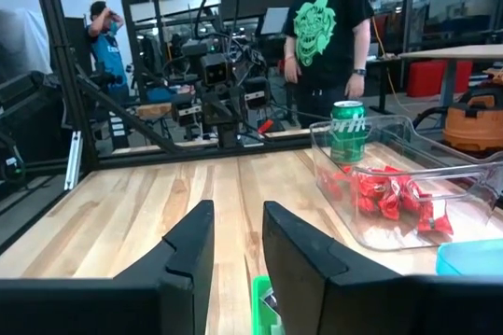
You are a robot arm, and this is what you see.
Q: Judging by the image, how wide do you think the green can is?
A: roughly 6.3 centimeters
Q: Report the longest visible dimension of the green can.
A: roughly 12.4 centimeters
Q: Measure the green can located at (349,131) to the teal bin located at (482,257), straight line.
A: roughly 36.1 centimeters
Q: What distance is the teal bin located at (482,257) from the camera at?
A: roughly 25.8 centimeters
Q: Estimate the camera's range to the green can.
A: roughly 58.8 centimeters
